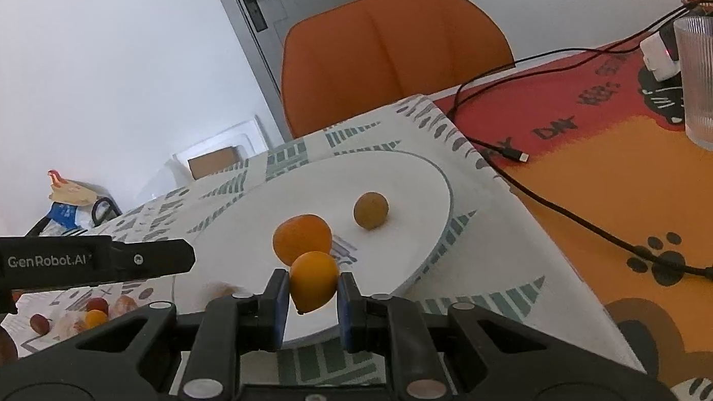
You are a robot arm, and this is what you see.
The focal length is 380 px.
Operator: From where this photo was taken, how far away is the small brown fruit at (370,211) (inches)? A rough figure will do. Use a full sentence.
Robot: The small brown fruit at (370,211) sits 11 in from the camera.
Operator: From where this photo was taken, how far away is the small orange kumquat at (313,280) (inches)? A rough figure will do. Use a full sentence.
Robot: The small orange kumquat at (313,280) sits 5 in from the camera.
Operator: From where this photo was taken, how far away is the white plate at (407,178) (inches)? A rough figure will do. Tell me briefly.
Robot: The white plate at (407,178) sits 11 in from the camera.
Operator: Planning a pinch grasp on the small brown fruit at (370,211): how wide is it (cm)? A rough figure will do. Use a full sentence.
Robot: A gripper closing on the small brown fruit at (370,211) needs an opening of about 3 cm.
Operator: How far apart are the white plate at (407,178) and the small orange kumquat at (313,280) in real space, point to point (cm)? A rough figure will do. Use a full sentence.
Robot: The Euclidean distance from the white plate at (407,178) to the small orange kumquat at (313,280) measures 17 cm.
